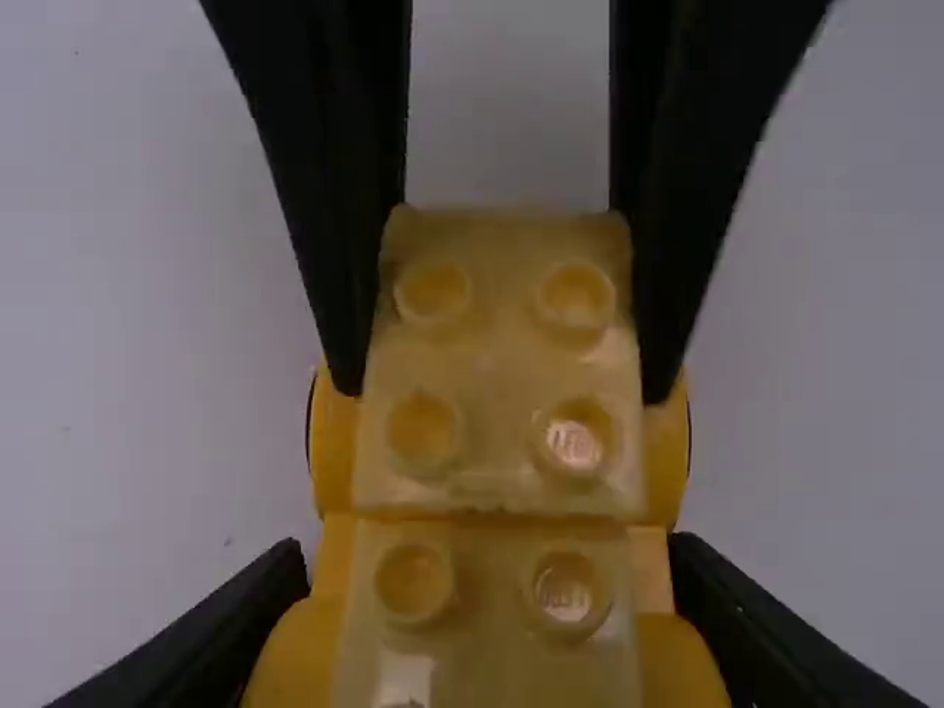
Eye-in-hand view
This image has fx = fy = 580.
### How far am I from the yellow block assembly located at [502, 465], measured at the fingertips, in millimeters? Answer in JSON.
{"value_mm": 37}

